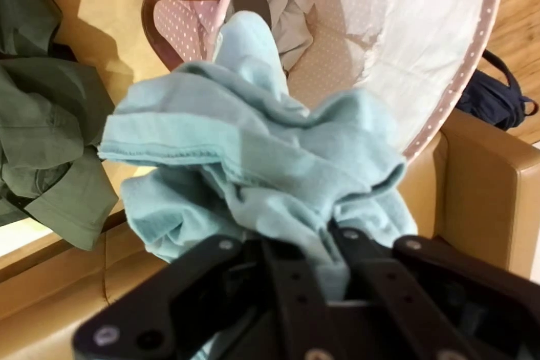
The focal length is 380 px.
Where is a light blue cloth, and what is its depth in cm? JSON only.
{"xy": [273, 167], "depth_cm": 13.1}
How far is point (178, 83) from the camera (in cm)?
14.3
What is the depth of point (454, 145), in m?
1.145
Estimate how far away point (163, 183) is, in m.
0.148
